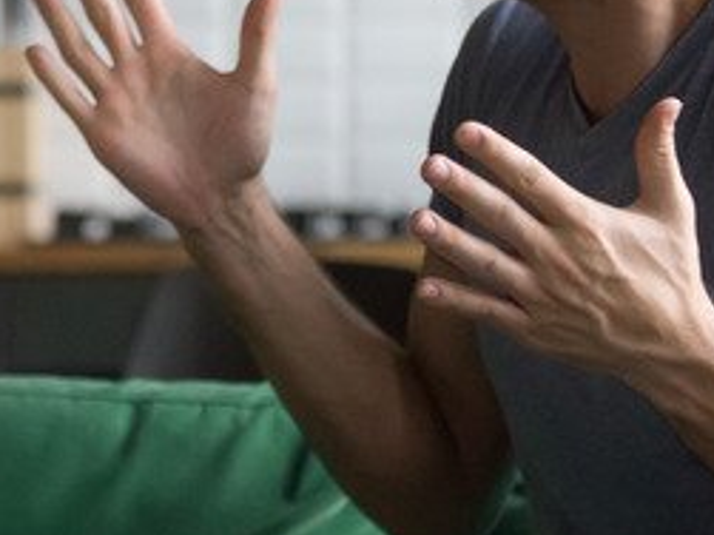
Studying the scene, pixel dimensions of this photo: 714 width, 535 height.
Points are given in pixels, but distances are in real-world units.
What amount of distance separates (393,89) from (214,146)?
116 inches

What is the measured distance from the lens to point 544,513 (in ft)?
5.21

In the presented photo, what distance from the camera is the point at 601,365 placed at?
1.26 metres

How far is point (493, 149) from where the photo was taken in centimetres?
119

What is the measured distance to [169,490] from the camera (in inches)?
68.5

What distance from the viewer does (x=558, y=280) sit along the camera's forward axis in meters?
1.22

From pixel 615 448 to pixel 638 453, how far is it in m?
0.02

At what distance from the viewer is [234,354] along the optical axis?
99.5 inches

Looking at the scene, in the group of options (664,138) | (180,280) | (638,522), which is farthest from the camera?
(180,280)

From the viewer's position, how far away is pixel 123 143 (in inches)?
65.9

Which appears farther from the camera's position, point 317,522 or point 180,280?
point 180,280

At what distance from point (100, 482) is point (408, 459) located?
0.26m

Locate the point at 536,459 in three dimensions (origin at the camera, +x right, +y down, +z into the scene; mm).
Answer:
(127, 137, 1574)

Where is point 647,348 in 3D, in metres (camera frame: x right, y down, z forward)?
(0.16, 0.04, 1.24)

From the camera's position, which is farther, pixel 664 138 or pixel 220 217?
pixel 220 217

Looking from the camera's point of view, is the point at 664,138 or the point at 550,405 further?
the point at 550,405

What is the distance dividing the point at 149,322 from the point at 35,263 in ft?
4.65

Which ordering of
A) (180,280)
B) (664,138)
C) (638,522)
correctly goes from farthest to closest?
(180,280)
(638,522)
(664,138)

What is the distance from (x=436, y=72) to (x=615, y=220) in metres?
3.44

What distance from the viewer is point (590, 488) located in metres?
1.53

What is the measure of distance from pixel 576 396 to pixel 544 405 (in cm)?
3

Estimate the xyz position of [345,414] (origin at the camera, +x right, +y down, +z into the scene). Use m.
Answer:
(-0.01, 0.11, 1.64)

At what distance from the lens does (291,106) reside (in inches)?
181
